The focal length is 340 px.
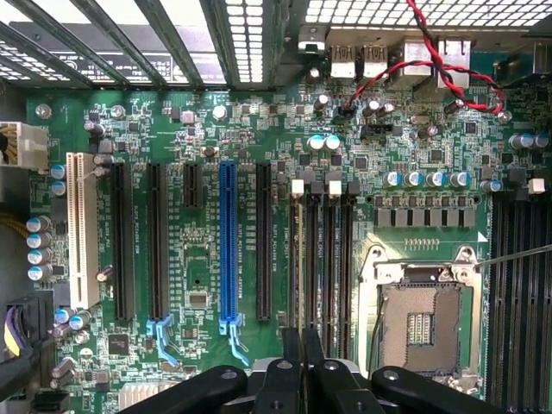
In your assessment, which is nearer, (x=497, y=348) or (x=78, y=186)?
(x=78, y=186)

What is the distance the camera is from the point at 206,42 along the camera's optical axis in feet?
0.644

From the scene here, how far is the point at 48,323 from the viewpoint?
0.636ft

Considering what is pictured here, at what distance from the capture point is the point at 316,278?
204 mm

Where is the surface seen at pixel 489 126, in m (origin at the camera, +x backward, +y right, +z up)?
(-0.205, 0.130, 0.052)

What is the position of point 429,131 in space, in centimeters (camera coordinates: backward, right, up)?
(-19.2, 8.8, 4.5)

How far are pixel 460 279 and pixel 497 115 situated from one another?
102 millimetres

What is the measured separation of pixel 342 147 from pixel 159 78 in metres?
0.110

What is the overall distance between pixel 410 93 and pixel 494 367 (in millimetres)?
178

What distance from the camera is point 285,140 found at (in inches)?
7.90

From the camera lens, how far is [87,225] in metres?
0.187

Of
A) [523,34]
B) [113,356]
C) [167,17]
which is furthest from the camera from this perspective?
[113,356]

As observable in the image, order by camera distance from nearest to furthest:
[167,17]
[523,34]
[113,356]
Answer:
[167,17], [523,34], [113,356]

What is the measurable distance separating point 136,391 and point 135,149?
142 millimetres

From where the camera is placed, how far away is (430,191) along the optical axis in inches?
8.08

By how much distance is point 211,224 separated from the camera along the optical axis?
202 millimetres

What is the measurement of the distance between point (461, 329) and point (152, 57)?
0.820 ft

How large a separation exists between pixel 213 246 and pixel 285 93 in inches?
3.94

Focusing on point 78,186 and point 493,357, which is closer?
point 78,186

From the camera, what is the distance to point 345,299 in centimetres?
20.5

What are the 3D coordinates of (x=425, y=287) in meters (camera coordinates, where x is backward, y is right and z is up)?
(-0.207, 0.092, -0.047)

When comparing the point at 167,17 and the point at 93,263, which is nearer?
the point at 167,17

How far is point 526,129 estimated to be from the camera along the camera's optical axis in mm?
206
